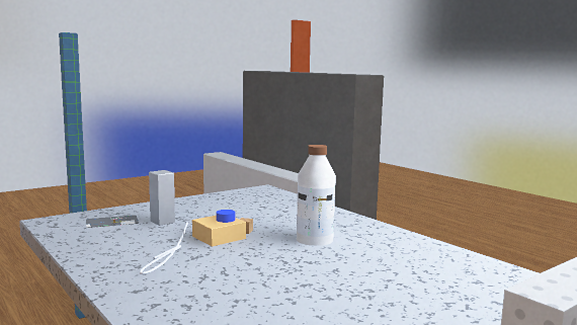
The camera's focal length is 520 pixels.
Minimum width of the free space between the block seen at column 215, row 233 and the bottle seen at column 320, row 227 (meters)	0.082
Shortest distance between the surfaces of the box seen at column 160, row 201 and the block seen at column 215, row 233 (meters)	0.085
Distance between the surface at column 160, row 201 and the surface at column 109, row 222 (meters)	0.102
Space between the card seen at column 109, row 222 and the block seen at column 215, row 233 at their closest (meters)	0.126
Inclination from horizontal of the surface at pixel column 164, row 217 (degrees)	90
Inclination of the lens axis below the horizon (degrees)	10
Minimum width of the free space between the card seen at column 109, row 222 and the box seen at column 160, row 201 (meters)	0.020
